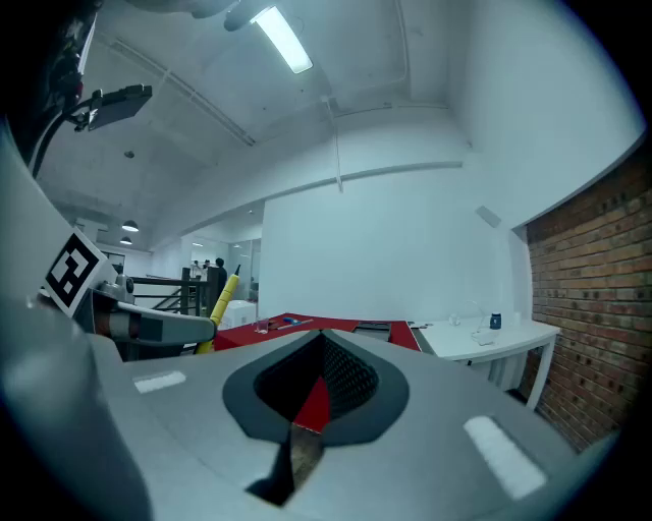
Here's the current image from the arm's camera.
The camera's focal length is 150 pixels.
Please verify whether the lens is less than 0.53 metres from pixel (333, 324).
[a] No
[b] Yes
a
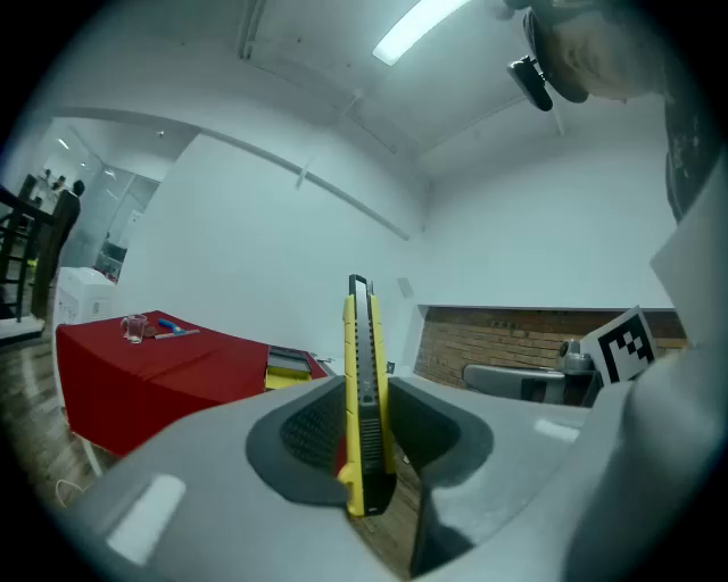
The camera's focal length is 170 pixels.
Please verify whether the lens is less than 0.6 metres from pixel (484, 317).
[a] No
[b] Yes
a
